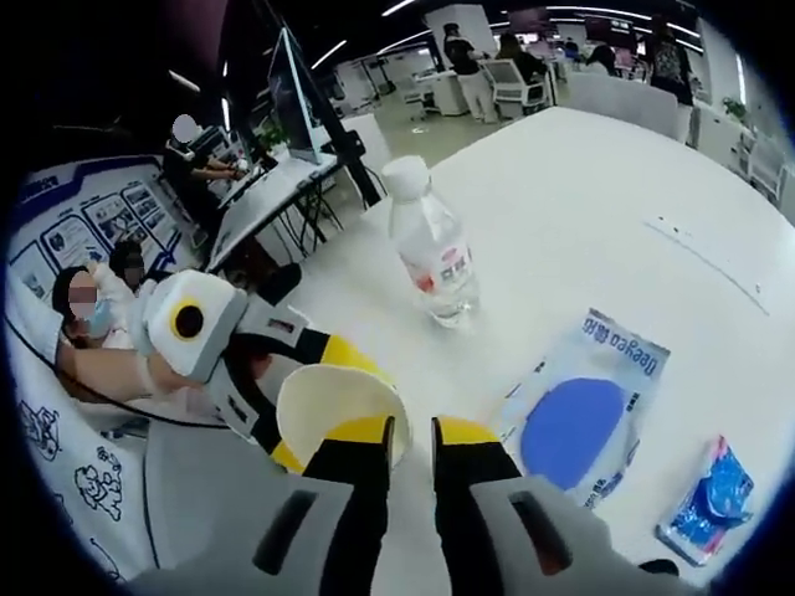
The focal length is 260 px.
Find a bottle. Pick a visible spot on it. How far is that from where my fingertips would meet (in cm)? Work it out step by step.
Where the fingertips would meet: pixel (431, 408), depth ≈ 12.8 cm
Bottle: pixel (426, 232), depth ≈ 18.2 cm
Ahead = object depth − fingertip depth = 18.2 − 12.8 = 5.4 cm
Right of the fingertips ≈ 0.1 cm
Down from the fingertips ≈ -10.4 cm
Straight-line distance = √(ahead² + right² + down²) = √(5.4² + 0.1² + (-10.4)²) = 11.7 cm
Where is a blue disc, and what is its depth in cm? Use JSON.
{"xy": [569, 427], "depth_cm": 16.5}
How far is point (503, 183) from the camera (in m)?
0.41
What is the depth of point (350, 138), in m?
0.46
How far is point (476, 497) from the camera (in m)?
0.06
